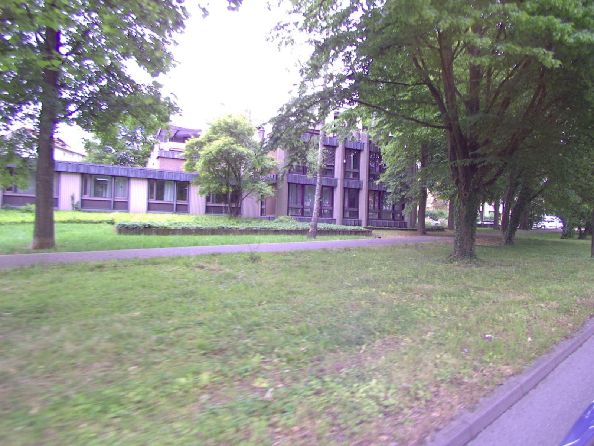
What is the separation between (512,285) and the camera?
300 inches

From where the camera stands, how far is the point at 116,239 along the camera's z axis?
1644cm

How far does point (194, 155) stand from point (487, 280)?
70.1ft

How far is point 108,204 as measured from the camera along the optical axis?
1077 inches

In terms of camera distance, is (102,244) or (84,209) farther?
(84,209)

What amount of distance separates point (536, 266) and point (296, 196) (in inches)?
757

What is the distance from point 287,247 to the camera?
15.0 m

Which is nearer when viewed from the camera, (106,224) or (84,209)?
(106,224)

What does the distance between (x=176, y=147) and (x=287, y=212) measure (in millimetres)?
17453

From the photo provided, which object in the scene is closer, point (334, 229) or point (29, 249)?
point (29, 249)

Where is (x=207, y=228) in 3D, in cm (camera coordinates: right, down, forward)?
(-489, 30, 2033)

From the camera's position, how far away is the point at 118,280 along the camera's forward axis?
7847mm

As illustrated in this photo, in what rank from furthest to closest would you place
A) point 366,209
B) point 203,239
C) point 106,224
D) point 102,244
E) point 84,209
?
point 366,209
point 84,209
point 106,224
point 203,239
point 102,244

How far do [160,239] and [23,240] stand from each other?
5111 millimetres

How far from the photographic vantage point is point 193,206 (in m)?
29.7

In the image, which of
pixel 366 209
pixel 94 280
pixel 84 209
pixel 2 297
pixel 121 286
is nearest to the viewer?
pixel 2 297

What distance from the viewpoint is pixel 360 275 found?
9.12m

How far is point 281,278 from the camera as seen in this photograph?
8.40 meters

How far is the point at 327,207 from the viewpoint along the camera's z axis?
29.6 meters

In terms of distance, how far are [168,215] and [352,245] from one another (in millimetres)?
14506

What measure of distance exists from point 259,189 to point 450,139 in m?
15.4

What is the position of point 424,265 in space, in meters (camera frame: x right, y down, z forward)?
(3.93, 1.24, 11.17)

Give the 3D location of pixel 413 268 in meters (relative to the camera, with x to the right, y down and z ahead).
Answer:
(3.28, 1.22, 10.26)
